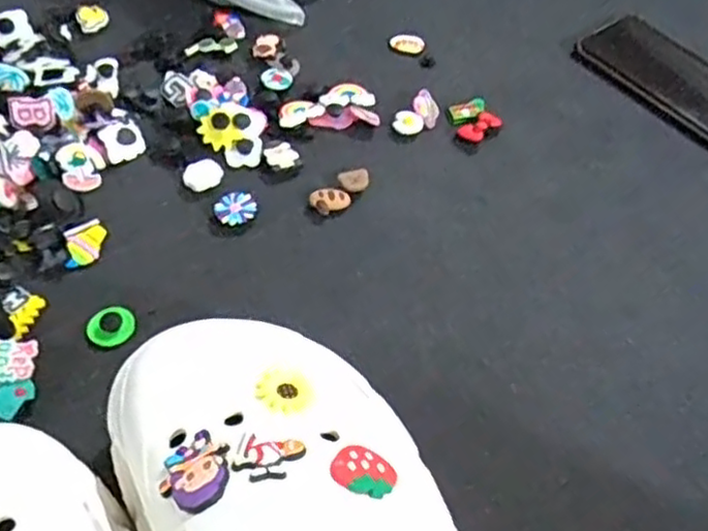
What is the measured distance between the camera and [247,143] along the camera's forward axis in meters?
0.472

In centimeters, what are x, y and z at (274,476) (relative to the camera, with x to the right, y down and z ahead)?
(-2.7, 7.3, 24.3)

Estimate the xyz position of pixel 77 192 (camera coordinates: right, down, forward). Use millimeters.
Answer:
(-170, -45, 445)

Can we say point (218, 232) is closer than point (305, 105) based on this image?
Yes

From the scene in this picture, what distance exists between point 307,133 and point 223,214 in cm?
8.9

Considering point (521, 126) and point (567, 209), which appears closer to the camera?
point (567, 209)

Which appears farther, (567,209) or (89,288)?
(567,209)

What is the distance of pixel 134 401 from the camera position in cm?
28.2

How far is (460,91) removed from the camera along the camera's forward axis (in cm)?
52.3

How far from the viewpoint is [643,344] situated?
1.293 ft

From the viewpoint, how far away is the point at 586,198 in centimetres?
45.1

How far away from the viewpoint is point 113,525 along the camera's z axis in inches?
10.95

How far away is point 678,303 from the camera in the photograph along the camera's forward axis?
410 millimetres

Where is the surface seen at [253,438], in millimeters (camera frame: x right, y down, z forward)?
(-37, 64, 260)

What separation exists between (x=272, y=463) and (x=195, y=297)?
176 millimetres

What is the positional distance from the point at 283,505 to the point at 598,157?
342 mm

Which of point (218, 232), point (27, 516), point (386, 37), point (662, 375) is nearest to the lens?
point (27, 516)

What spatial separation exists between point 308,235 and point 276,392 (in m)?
0.165

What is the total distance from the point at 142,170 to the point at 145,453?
0.243 m

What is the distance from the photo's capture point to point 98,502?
281 millimetres

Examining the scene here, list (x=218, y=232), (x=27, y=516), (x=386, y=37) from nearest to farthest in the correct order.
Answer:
(x=27, y=516)
(x=218, y=232)
(x=386, y=37)

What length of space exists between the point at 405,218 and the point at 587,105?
0.575 feet

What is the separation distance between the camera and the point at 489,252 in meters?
0.427
